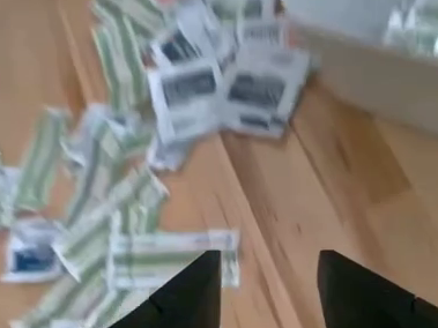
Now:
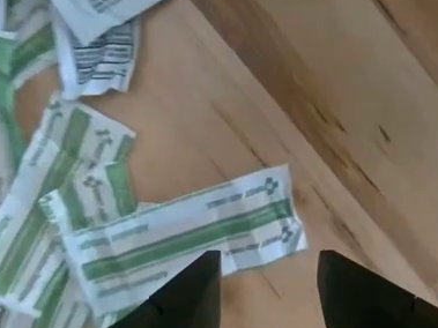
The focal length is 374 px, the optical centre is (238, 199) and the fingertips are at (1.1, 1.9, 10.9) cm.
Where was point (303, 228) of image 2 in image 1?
[239, 270]
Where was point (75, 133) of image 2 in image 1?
[142, 185]
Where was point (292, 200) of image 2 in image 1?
[237, 252]
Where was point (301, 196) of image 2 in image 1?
[242, 251]
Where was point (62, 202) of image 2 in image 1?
[120, 218]
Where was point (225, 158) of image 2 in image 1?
[210, 219]
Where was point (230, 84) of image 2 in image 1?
[225, 183]
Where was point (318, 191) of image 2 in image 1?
[253, 250]
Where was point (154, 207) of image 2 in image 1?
[163, 233]
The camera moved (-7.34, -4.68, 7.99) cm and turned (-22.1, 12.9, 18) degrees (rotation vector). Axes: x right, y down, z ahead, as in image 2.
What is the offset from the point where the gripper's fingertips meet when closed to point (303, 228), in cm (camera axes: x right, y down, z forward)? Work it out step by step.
In image 1: (239, 270)
Lens distortion: small
With the camera's turn undone = (239, 270) rotated by (22.1, -12.9, -18) degrees = (153, 135)
Disparity in x = 153 - 303 = -150 px
Pixels from centre = 153 - 238 = -85 px
Depth = (focal length * move right - pixels from centre * move ahead) / disparity = (374 * (-7.34) - (-85) * 7.99) / (-150) = (-2745.16 - (-679.15)) / (-150) = -2066.01 / (-150) = 13.8 cm
Right of the camera = (x - centre x) * depth / focal length = (303 - 238) * 13.8 / 374 = 2.4 cm
Down from the camera = (y - centre y) * depth / focal length = (228 - 199) * 13.8 / 374 = 1.1 cm
Offset = (right, down, depth) - fingertips = (2.4, 1.1, 13.8) - (1.1, 1.9, 10.9) = (1.3, -0.8, 2.9) cm
Would the fingertips close on that exact spot? no
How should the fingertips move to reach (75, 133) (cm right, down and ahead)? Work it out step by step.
In image 1: (142, 185)
Lens distortion: small
With the camera's turn undone = (142, 185) rotated by (22.1, -12.9, -18) degrees = (8, 77)
Disparity in x = 8 - 75 = -67 px
Pixels from centre = 8 - 238 = -230 px
Depth = (focal length * move right - pixels from centre * move ahead) / disparity = (374 * (-7.34) - (-230) * 7.99) / (-67) = (-2745.16 - (-1837.7)) / (-67) = -907.46 / (-67) = 13.5 cm
Right of the camera = (x - centre x) * depth / focal length = (75 - 238) * 13.5 / 374 = -5.9 cm
Down from the camera = (y - centre y) * depth / focal length = (133 - 199) * 13.5 / 374 = -2.4 cm
Offset = (right, down, depth) - fingertips = (-5.9, -2.4, 13.5) - (1.1, 1.9, 10.9) = (-7.0, -4.3, 2.6) cm
Would the fingertips close on that exact spot? no
